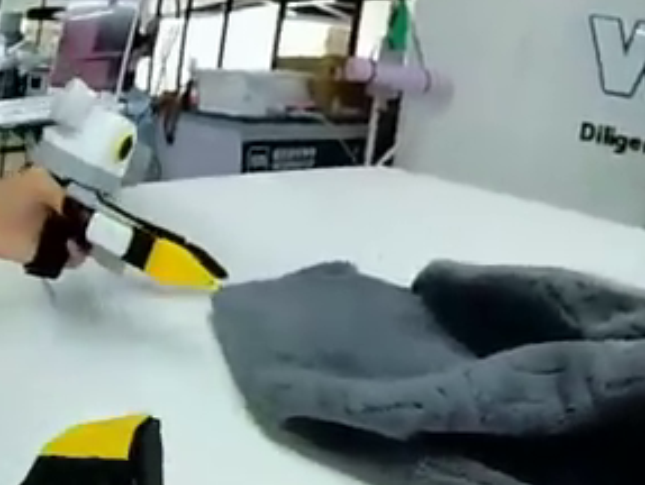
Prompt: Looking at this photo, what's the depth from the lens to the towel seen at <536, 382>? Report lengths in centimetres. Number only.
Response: 21.2

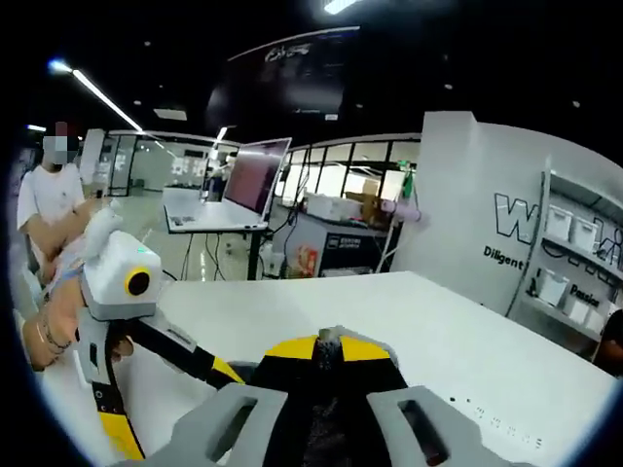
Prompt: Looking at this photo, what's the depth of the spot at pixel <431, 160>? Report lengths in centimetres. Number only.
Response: 222.0

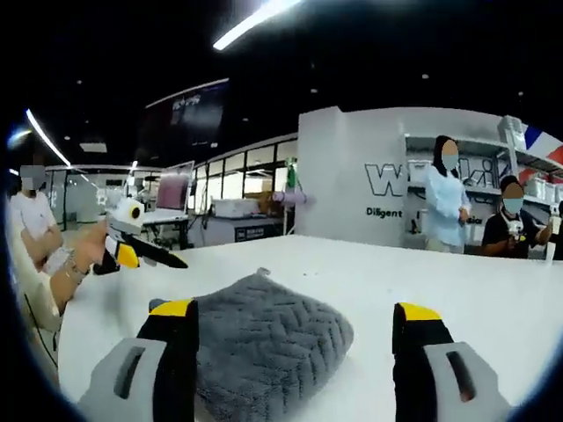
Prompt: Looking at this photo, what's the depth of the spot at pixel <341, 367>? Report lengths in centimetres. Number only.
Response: 16.7

